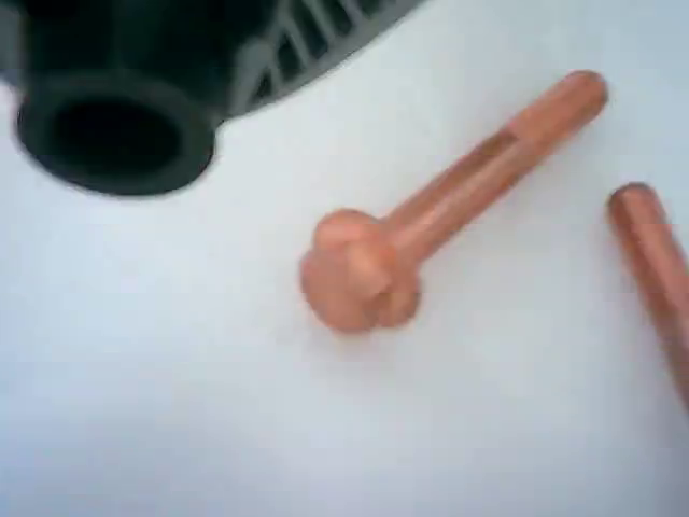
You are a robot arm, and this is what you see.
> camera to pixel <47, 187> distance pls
170 mm
